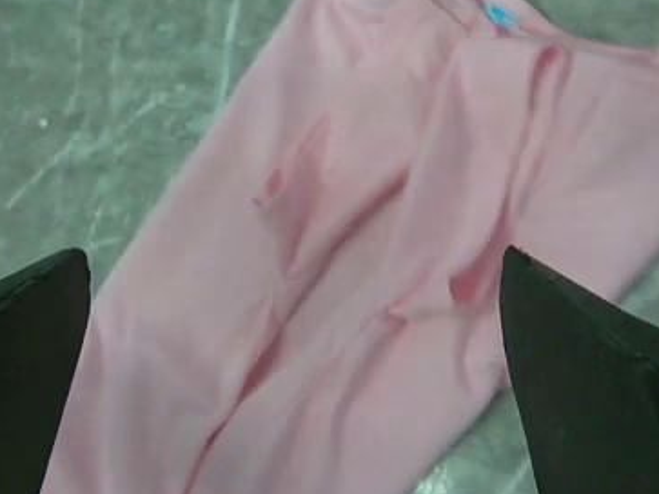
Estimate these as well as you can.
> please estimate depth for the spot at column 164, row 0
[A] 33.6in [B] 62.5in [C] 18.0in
C
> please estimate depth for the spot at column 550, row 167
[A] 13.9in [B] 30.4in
A
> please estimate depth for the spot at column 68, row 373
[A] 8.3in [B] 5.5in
B
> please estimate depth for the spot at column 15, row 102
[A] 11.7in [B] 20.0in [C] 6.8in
B
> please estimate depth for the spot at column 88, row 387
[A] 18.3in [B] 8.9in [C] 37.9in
A
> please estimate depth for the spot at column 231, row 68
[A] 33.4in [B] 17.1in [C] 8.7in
B
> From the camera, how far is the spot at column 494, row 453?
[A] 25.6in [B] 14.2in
B
